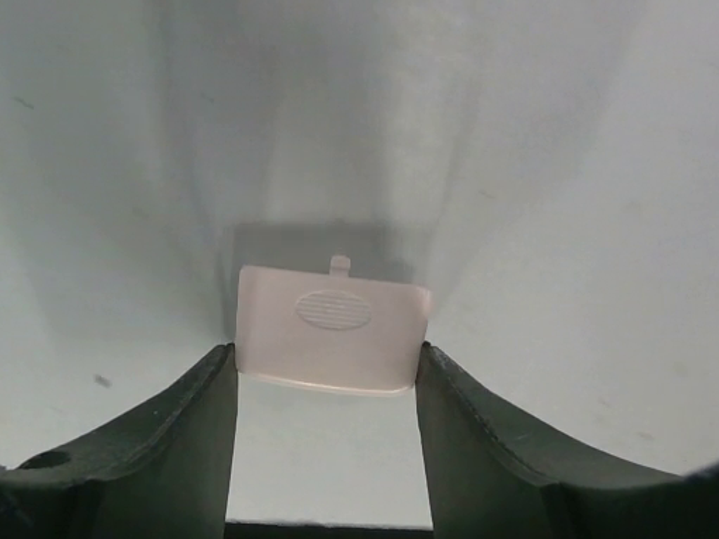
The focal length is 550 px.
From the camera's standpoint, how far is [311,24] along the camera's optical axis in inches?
4.59

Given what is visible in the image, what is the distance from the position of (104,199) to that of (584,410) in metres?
0.16

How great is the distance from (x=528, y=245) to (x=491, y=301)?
1.9 cm

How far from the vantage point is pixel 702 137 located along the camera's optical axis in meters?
0.14

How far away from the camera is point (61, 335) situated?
0.14 meters

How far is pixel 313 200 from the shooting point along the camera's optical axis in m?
0.14

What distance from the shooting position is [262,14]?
114 mm

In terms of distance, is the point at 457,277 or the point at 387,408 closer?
the point at 457,277

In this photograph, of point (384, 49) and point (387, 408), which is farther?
point (387, 408)

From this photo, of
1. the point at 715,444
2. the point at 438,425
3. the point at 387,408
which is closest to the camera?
the point at 438,425

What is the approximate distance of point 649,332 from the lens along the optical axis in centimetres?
16.9

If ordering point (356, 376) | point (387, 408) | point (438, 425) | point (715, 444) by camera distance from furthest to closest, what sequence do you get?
point (715, 444), point (387, 408), point (356, 376), point (438, 425)

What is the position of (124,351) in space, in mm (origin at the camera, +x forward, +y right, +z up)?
(151, -66, -23)

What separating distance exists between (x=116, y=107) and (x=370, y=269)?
0.237 feet

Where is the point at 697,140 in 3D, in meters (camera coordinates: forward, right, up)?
(0.140, 0.083, 0.032)

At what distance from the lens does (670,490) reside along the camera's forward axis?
42mm

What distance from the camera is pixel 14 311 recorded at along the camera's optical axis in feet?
0.46

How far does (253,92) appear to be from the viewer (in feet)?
0.40

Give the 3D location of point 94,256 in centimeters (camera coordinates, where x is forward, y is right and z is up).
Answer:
(13.5, -6.7, 0.3)

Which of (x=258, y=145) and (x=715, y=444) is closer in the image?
(x=258, y=145)

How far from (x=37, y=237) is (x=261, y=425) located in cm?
8.5

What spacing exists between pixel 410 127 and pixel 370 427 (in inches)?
3.78

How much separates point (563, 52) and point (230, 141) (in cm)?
7.7
